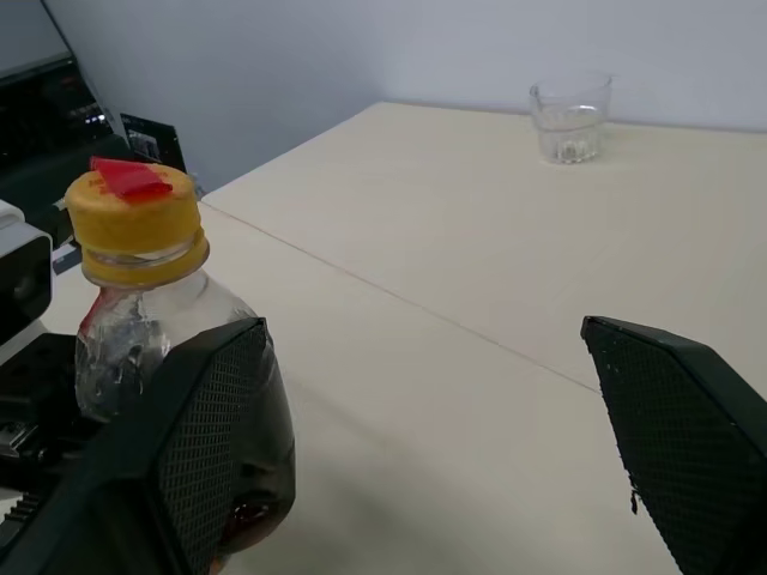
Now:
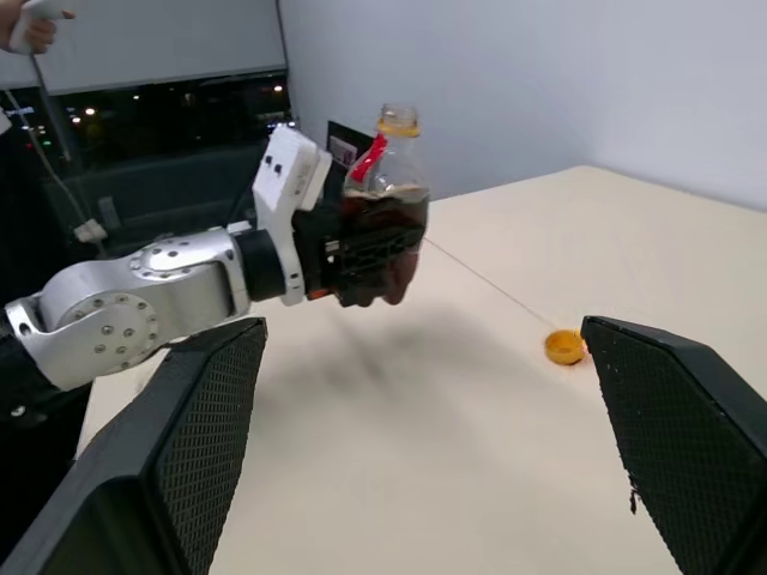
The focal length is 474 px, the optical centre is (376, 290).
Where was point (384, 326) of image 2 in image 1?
hidden
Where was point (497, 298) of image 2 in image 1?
[302, 259]
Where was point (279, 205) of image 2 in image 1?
out of view
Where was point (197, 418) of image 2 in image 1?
on the gripper
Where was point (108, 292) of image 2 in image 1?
out of view
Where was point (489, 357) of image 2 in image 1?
[294, 318]
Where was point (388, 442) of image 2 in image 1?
hidden
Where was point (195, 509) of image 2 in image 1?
on the gripper
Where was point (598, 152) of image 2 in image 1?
[391, 87]
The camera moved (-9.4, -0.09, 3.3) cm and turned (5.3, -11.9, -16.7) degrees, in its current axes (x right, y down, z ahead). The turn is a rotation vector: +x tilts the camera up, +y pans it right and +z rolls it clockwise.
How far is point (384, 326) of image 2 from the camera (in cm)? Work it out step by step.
Match in image 1: hidden, so can't triangulate
Depth ≈ 46.4 cm
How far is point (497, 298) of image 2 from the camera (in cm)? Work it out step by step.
Match in image 1: (302, 259)
Lens distortion: small
Corrected for the turn = (302, 259) rotated by (-5.3, 11.9, 16.7) degrees = (405, 297)
Shift in x = 405 − 497 = -92 px
Pixels from centre = 405 − 376 = 29 px
Depth = (focal length × move right − pixels from centre × move ahead) ÷ shift = (474 × (-9.4) − 29 × 3.3) ÷ (-92) = (-4455.6 − 95.7) ÷ (-92) = -4551.3 ÷ (-92) = 49.5 cm
